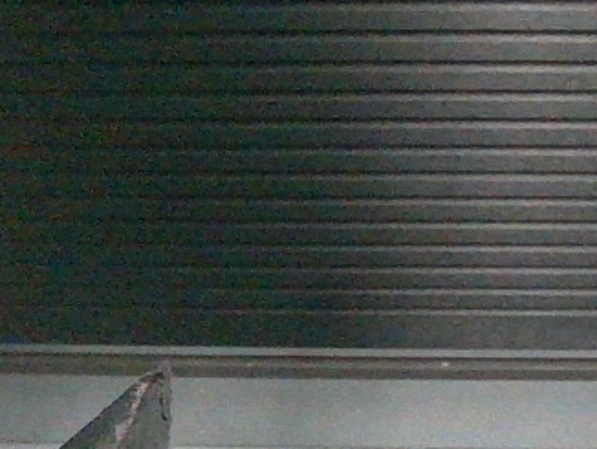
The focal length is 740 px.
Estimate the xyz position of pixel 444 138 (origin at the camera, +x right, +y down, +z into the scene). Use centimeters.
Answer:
(11.2, -6.6, 55.3)

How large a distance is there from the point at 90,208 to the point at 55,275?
73 mm

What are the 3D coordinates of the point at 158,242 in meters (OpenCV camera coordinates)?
(-0.112, 0.015, 0.623)

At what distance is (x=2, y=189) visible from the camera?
2.017 feet

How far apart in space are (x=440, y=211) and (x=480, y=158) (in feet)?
0.180

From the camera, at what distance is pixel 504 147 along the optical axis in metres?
0.553

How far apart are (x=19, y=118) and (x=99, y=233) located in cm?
10.8

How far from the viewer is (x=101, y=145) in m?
0.585

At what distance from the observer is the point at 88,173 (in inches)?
23.53

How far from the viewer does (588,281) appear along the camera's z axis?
59.1 centimetres

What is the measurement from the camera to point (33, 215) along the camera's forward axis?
2.045 ft

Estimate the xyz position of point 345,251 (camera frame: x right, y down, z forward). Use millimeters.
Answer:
(40, 23, 609)

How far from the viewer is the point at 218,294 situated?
63.4 centimetres

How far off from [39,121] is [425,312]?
13.41 inches

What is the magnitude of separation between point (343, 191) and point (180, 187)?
12.9cm

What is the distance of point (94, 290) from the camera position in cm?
64.9

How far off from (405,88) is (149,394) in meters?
0.470

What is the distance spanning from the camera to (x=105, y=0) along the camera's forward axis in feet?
1.774
